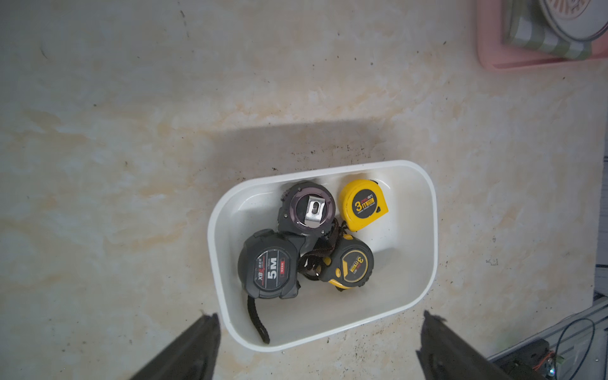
[request] Teleop here, how wide is the round yellow tape measure seen at x=362, y=201 so I can set the jaws? Roughly is fine.
[reply] About 6 centimetres across.
[request] Give me the direct distance from the shallow white plastic tub seen at x=324, y=310 to the pink tray seen at x=501, y=57. Roughly is fine.
[reply] ~41 centimetres
[request] How far does the camera sit from the shallow white plastic tub? Roughly is fine.
[reply] About 24 centimetres.
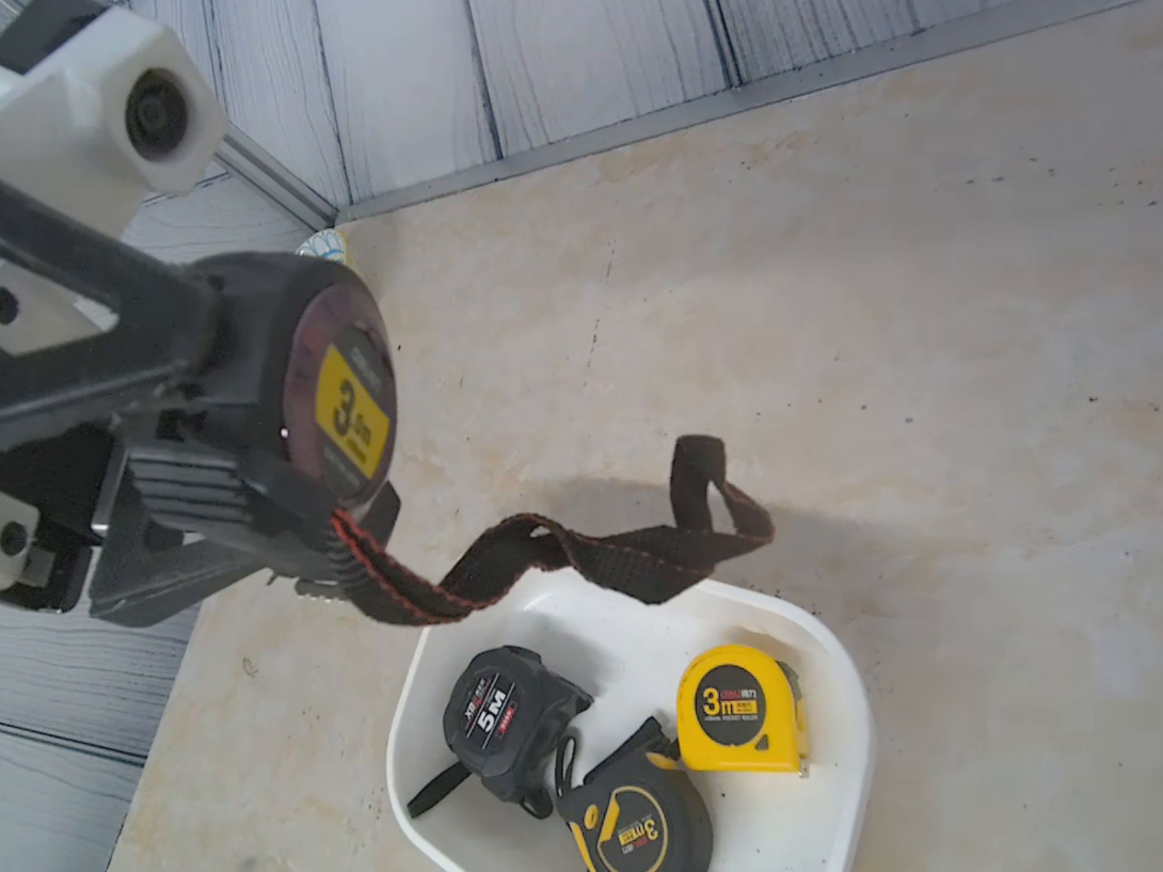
[request] Teleop here, how wide is the yellow tape measure seen at x=735, y=698 so I can set the jaws? Roughly is fine.
[reply] About 6 centimetres across.
[request] Give me the direct distance from the yellow tape measure seen at x=735, y=698 to the black tape measure seen at x=636, y=813. Roughly is fine.
[reply] ~7 centimetres
[request] How far does the camera sit from the black tape measure seen at x=636, y=813? Roughly is fine.
[reply] About 33 centimetres.
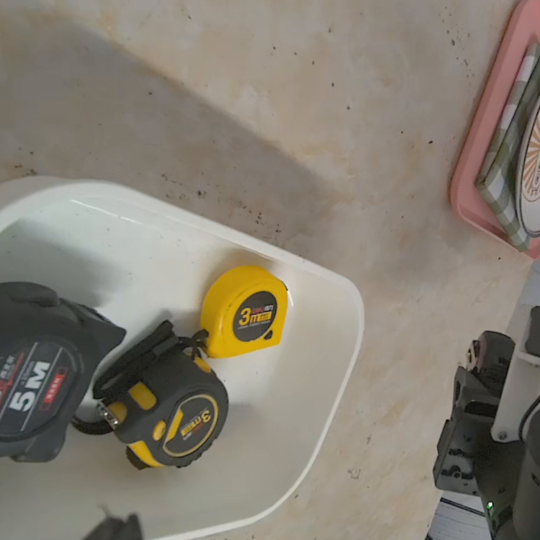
[request] Give me the direct distance from the green checked cloth seen at x=537, y=66 to the pink tray seen at x=532, y=24. Roughly is fine.
[reply] ~4 centimetres
[request] How far does the camera sit from the shallow white plastic tub? Roughly is fine.
[reply] About 27 centimetres.
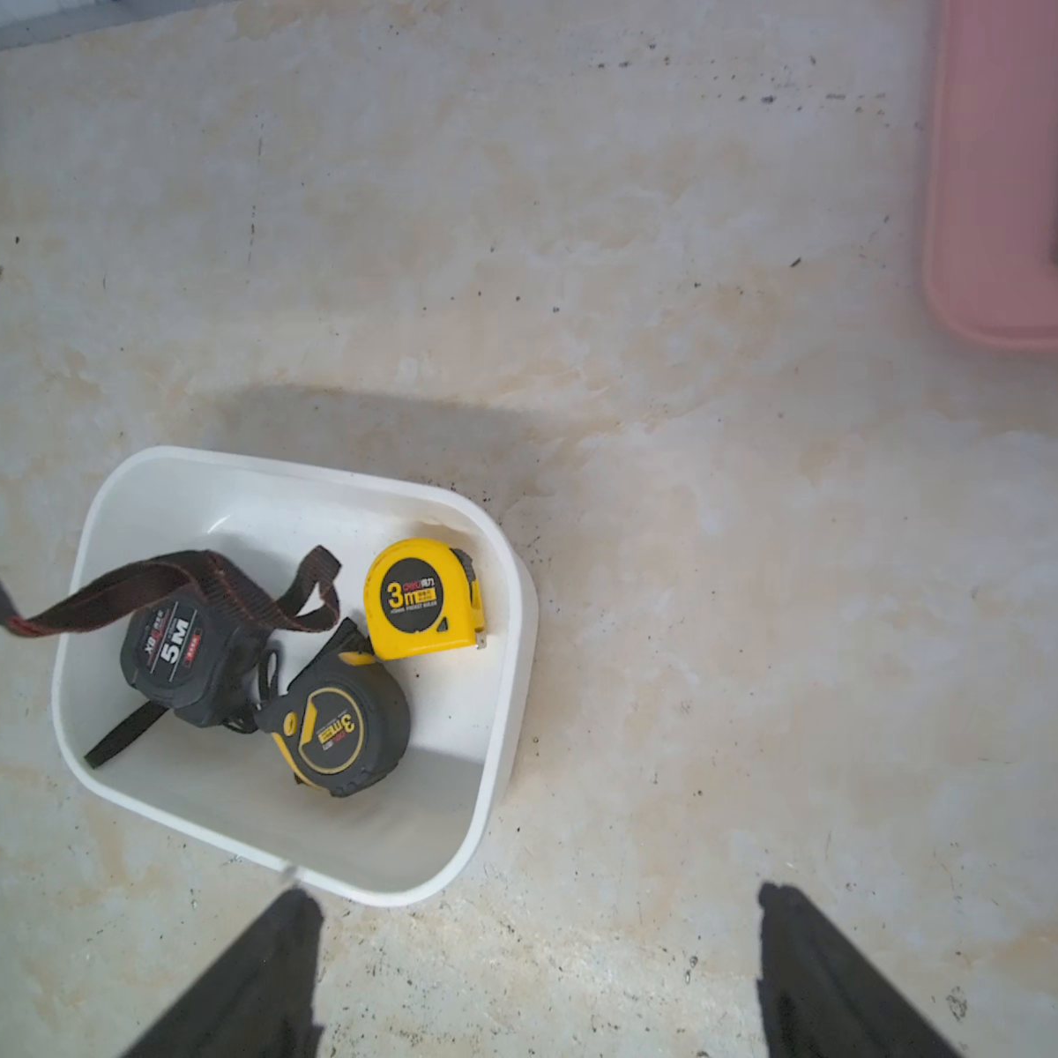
[request] Give me the direct distance from the pink tray seen at x=998, y=288 to the black tape measure seen at x=339, y=721. Roughly is fine.
[reply] ~34 centimetres
[request] How far does the camera sit from the black tape measure seen at x=339, y=721? Roughly is fine.
[reply] About 29 centimetres.
